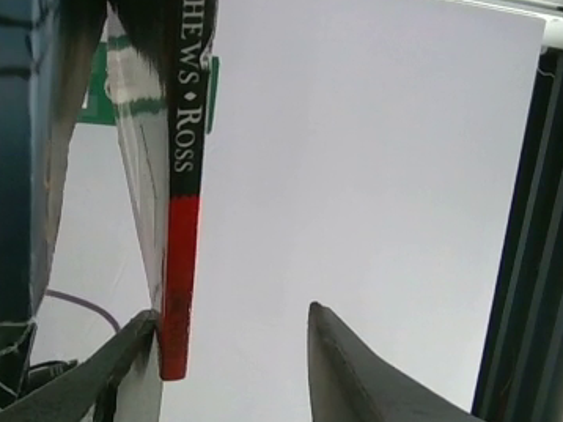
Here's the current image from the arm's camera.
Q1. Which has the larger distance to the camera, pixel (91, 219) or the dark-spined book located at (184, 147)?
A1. pixel (91, 219)

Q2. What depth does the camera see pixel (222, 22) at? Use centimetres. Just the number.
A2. 87.8

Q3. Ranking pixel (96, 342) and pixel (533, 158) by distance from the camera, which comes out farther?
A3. pixel (533, 158)

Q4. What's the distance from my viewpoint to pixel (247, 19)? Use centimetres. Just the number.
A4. 88.8

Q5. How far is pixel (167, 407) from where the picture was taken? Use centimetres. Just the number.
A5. 97.5

